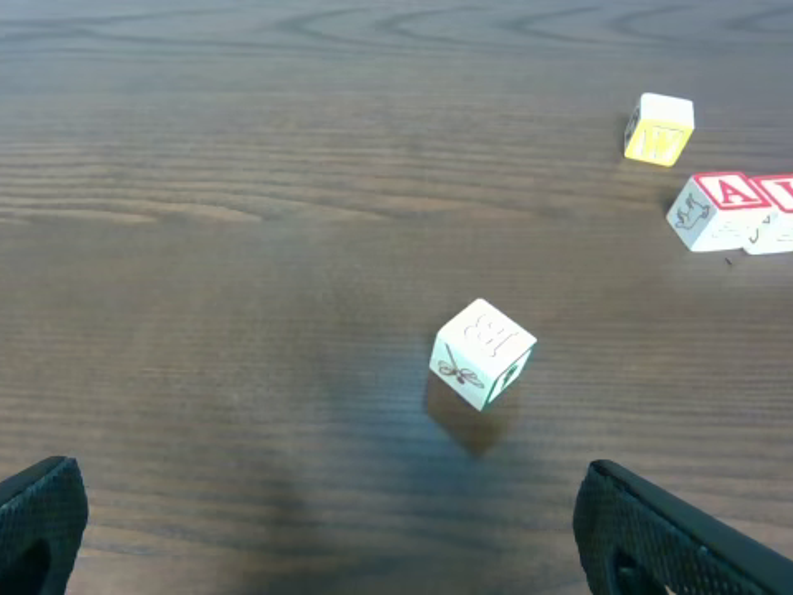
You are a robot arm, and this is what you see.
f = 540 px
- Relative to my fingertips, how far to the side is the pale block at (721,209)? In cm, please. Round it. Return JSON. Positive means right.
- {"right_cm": 20}
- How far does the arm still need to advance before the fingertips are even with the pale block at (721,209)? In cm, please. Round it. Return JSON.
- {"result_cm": 19}
